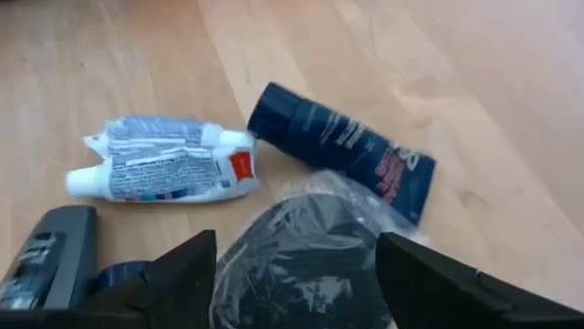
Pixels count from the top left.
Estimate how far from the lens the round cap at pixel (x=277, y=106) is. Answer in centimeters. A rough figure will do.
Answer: 16 centimeters.
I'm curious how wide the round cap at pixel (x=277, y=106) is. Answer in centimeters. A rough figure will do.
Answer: 2 centimeters.
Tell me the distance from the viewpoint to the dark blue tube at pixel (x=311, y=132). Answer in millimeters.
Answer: 162 millimeters.
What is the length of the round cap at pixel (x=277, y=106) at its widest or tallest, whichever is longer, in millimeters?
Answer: 28 millimeters.
